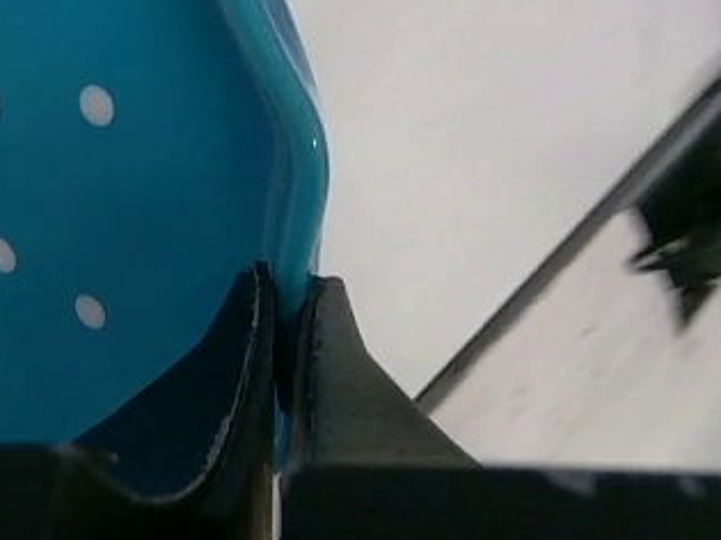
How far does the camera sit from the point at [67, 143]?
Options: 49 cm | 28 cm | 16 cm | 9 cm
16 cm

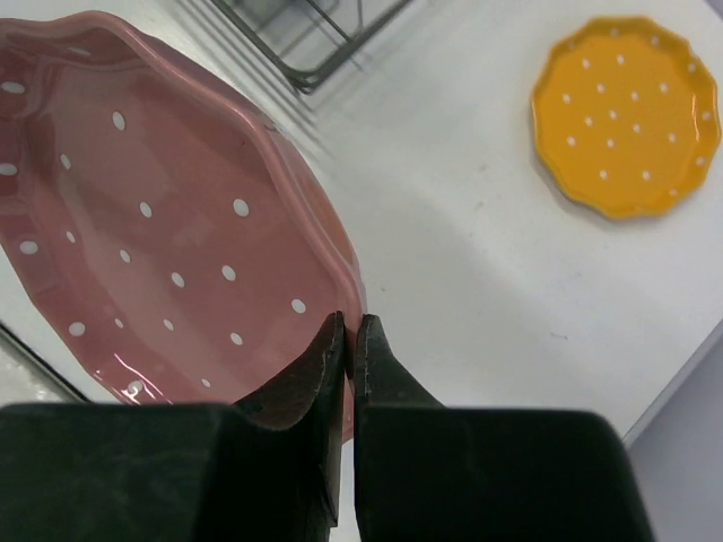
How far does the camera sit from the point at [674, 57]?
Options: 44 cm | 20 cm
44 cm

